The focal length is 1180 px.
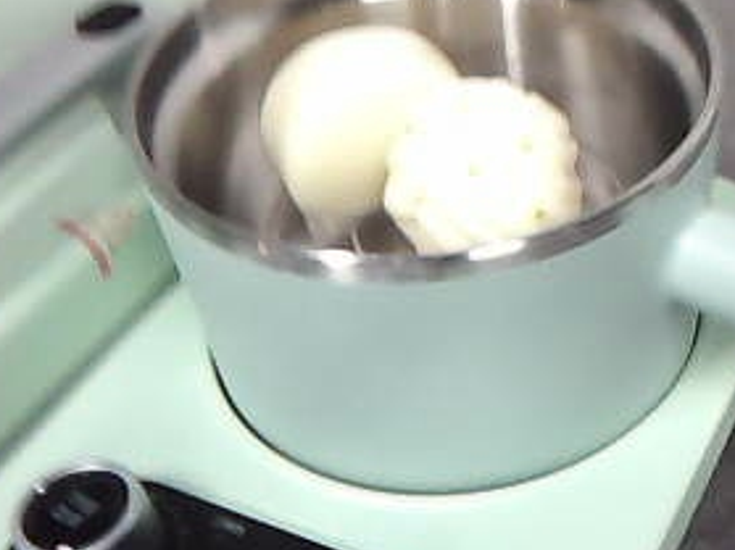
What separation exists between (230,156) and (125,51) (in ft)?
0.169

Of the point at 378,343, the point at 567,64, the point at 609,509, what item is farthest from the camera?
the point at 567,64

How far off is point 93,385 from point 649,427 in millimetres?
168

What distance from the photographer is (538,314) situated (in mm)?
284

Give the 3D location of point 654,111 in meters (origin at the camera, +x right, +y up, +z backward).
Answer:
(0.081, 0.047, -0.334)

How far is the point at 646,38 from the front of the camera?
333mm

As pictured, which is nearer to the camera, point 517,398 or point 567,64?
point 517,398

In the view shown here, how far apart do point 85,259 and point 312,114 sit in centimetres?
8.4

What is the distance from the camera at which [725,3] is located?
23.35 inches

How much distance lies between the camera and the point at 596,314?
0.292 meters

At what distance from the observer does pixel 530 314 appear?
28.3 centimetres

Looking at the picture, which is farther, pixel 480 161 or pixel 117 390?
pixel 117 390

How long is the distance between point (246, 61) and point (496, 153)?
9.2 centimetres

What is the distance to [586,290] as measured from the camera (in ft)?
0.933

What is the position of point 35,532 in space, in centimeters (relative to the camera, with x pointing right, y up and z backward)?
(-8.2, -6.5, -31.2)

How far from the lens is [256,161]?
36.4cm

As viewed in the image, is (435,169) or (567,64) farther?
(567,64)

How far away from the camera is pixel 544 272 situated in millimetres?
276

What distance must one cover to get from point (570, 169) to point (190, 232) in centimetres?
9.9

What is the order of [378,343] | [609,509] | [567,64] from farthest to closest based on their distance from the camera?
[567,64] → [609,509] → [378,343]

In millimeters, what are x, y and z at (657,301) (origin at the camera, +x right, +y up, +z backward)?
(75, -6, -303)

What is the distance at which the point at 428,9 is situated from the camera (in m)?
0.377

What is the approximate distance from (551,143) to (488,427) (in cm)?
7.8
